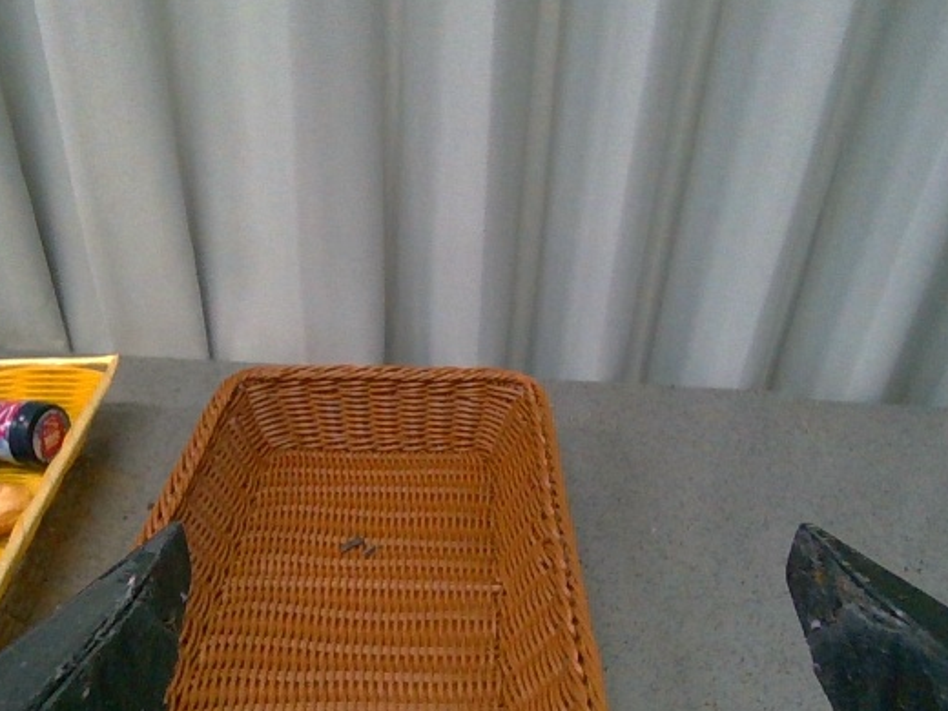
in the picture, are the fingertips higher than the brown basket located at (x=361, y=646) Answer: yes
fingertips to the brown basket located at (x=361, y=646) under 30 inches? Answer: yes
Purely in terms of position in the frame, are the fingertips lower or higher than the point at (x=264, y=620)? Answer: higher
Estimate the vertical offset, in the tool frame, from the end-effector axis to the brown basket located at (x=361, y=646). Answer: down: 10.4 inches
